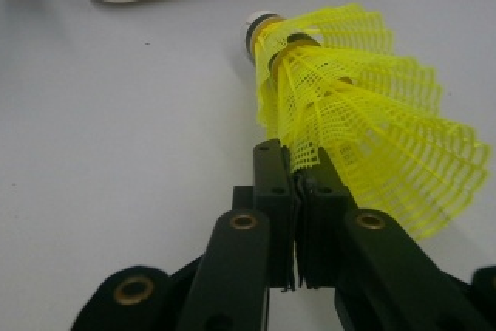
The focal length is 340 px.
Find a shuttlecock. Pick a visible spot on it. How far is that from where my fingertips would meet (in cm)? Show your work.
Where the fingertips would meet: pixel (283, 164), depth ≈ 11.2 cm
Shuttlecock: pixel (349, 96), depth ≈ 11.9 cm
Forward = object depth − fingertip depth = 11.9 − 11.2 = 0.7 cm
Right of the fingertips ≈ 2.4 cm
Down from the fingertips ≈ -2.4 cm
Distance = √(forward² + right² + down²) = √(0.7² + 2.4² + (-2.4)²) = 3.5 cm
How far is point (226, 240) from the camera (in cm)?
6.5
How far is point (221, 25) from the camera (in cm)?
21.1
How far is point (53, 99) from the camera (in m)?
0.169
